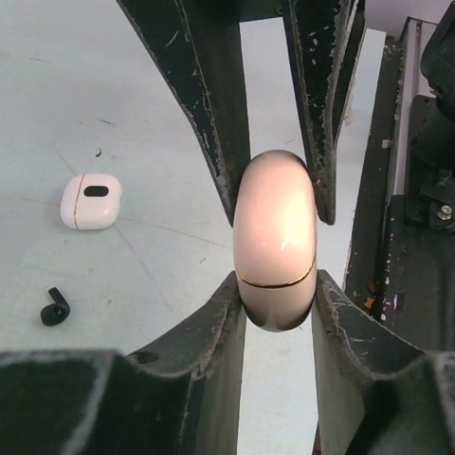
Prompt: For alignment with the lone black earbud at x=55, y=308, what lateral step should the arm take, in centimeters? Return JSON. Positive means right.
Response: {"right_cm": -16.1}

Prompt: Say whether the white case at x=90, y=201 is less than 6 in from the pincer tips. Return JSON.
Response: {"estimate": false}

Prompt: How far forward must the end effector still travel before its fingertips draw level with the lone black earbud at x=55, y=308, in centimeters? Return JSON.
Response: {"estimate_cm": 5.7}

